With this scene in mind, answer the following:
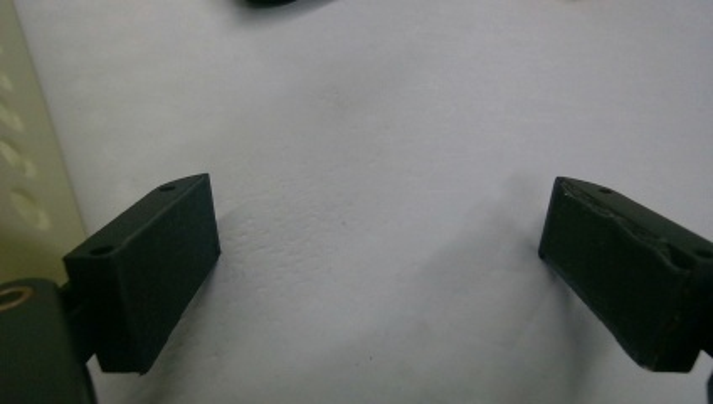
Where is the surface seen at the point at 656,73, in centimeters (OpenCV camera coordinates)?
(11.0, -4.7, 13.3)

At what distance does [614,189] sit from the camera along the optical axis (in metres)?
0.111

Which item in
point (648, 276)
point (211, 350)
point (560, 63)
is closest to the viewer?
point (648, 276)

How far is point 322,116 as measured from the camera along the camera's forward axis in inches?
4.68

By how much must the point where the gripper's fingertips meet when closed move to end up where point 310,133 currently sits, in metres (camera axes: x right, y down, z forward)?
(-0.025, -0.024, 0.004)

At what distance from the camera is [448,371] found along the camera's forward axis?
0.088 metres

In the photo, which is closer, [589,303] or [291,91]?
[589,303]

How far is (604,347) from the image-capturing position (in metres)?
0.091

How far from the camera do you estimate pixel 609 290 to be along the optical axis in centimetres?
7.1

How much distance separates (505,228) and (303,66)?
8.5 centimetres

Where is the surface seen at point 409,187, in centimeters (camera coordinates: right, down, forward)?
(1.6, -0.4, 10.9)

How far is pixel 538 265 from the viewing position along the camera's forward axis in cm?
10.0

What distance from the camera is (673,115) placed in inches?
4.90

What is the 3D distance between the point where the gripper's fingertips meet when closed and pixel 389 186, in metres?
0.007

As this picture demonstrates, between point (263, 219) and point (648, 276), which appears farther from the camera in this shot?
point (263, 219)

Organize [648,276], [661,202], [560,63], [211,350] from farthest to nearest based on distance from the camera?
[560,63] → [661,202] → [211,350] → [648,276]

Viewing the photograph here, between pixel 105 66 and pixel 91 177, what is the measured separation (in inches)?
1.74

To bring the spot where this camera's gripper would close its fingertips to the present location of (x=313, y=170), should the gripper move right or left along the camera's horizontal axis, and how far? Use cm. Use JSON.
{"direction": "left", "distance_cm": 2.3}

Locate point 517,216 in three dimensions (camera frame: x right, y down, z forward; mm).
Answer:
(47, 4, 106)

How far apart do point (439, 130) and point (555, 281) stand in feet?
0.184

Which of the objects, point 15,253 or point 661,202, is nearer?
point 15,253

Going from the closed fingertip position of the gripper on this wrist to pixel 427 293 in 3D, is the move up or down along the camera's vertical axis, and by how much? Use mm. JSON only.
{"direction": "down", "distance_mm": 22}

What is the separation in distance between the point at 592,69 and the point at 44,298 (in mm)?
167

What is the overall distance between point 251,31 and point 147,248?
0.326 feet

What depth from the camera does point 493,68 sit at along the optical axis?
0.131 metres

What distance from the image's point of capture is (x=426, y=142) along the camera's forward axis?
116 millimetres

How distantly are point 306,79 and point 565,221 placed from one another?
0.090 metres
